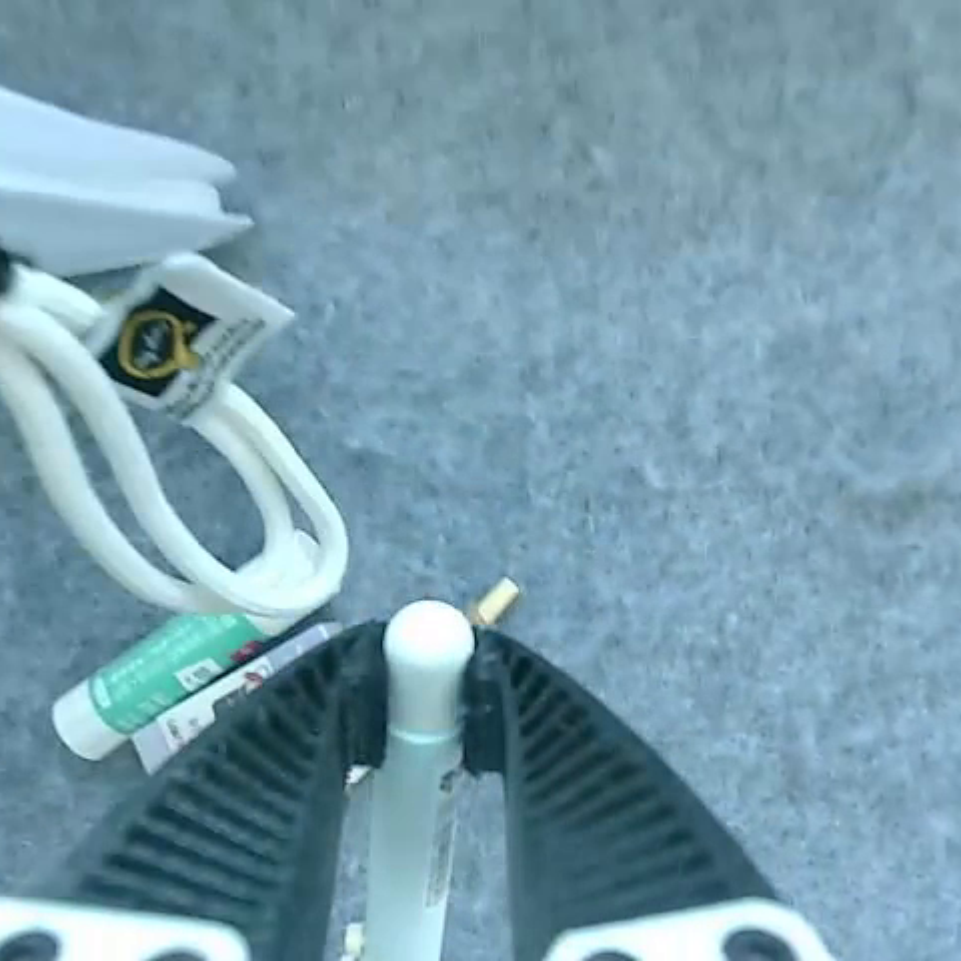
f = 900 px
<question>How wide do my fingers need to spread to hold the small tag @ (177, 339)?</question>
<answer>2.6 cm</answer>
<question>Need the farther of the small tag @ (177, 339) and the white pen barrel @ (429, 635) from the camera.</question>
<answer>Looks like the small tag.</answer>
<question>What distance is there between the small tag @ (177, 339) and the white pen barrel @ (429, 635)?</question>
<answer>I get 6.4 cm.</answer>
